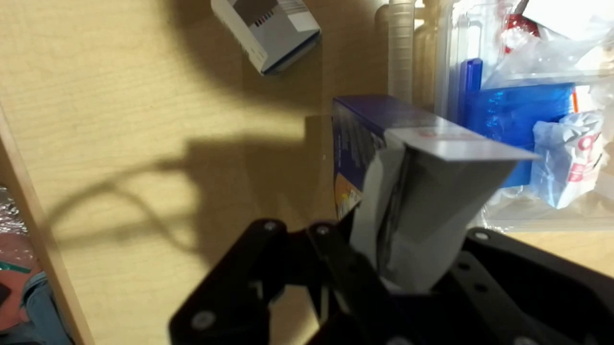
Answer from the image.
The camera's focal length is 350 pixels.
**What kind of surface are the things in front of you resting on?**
They are resting on a light, wood-coloured tabletop.

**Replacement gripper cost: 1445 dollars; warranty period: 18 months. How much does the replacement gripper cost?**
The replacement gripper costs 1445 dollars.

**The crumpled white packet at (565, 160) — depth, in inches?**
10.5 inches

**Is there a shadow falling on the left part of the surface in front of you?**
Yes, a dark shadow falls across the left part of the surface.

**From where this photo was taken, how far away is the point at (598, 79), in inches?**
11.7 inches

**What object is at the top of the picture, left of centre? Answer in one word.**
Box

